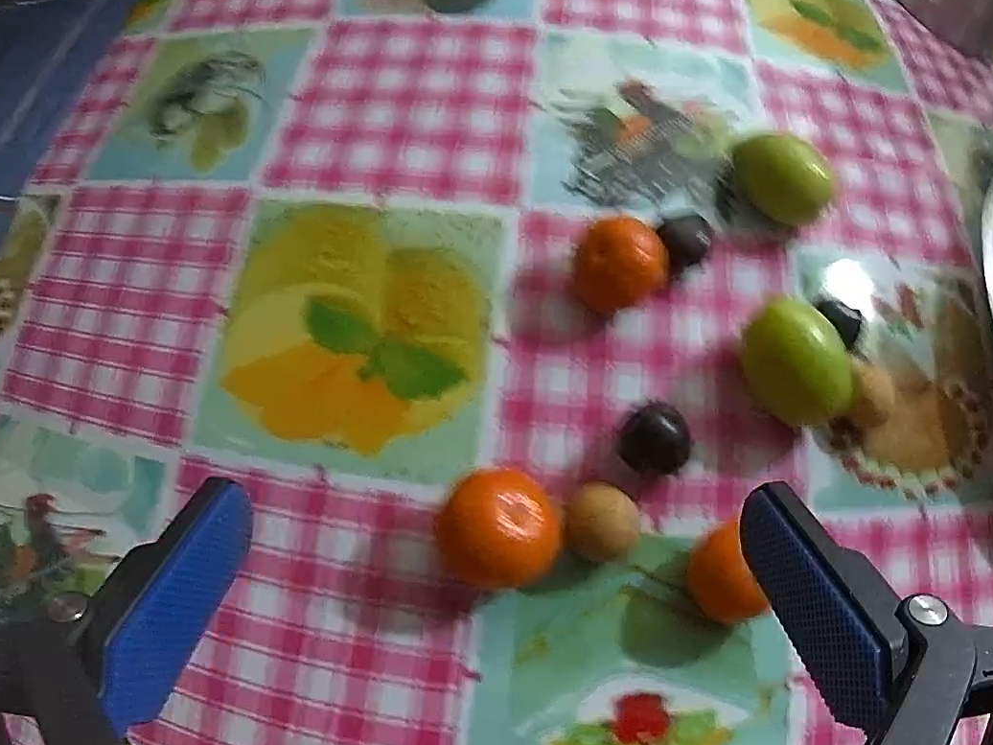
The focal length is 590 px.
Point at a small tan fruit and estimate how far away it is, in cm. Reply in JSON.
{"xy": [601, 514], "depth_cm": 17.9}
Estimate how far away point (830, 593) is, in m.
0.071
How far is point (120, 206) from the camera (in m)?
0.261
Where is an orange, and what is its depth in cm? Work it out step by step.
Location: (499, 523)
Edges: (435, 528), (561, 528)
Size in pixels = 561 - 435 = 126 px
Physical size: about 4.0 cm
Distance from the camera = focal length * physical size / size in pixels = 590 * 4.0 / 126 = 18.7 cm
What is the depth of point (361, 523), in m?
0.200
